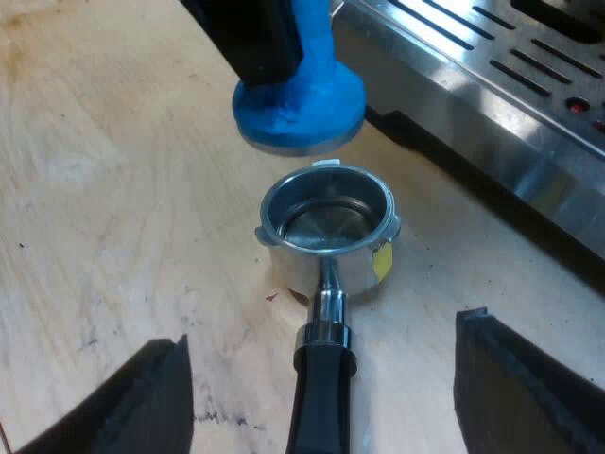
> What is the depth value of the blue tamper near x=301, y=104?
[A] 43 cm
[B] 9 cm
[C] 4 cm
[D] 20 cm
[D] 20 cm
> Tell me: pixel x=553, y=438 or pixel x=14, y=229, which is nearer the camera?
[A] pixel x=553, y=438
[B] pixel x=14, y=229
[A] pixel x=553, y=438
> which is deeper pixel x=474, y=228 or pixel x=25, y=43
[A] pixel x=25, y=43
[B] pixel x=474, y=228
[A] pixel x=25, y=43
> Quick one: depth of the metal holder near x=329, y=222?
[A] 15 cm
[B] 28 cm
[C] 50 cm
[B] 28 cm
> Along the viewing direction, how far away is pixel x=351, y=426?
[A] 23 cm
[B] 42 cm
[A] 23 cm
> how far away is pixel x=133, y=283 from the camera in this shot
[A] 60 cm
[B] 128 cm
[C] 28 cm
[C] 28 cm
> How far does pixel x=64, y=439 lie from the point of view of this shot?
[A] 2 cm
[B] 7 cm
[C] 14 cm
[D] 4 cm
[B] 7 cm
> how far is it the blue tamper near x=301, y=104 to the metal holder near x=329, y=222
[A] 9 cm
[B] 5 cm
[A] 9 cm
